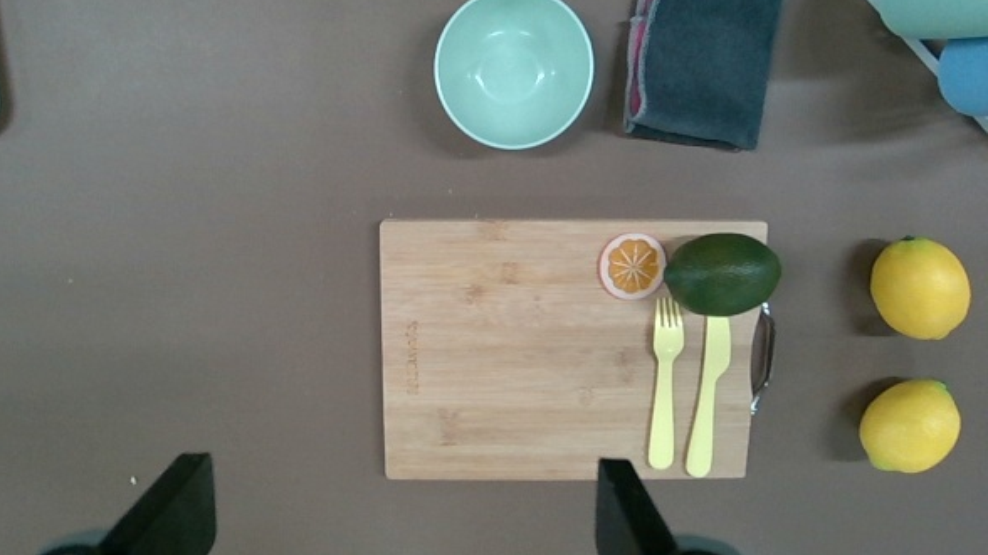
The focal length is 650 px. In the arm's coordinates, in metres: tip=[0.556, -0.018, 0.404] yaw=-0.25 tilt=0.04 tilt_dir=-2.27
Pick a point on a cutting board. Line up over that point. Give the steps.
Cutting board: at (520, 372)
Going straight down, the gripper lands at: (444, 237)
Error right in the picture ≈ 0.065 m
Error up in the picture ≈ -0.123 m
Picture right, in the arm's axes = (cos(yaw), sin(yaw)) = (cos(-0.25), sin(-0.25)) = (0.969, -0.247)
Picture up, in the arm's axes = (-sin(yaw), cos(yaw)) = (0.247, 0.969)
Move = error right * picture right + error up * picture up = 0.065 * (0.969, -0.247) + (-0.123) * (0.247, 0.969) = (0.033, -0.135) m
Goal = tip + move = (0.556, -0.018) + (0.033, -0.135) = (0.589, -0.153) m
Length of the move = sqrt(0.033^2 + (-0.135)^2) = 0.139 m
Already lined up (within 0.02 m)? 0.139 >= 0.02, so no
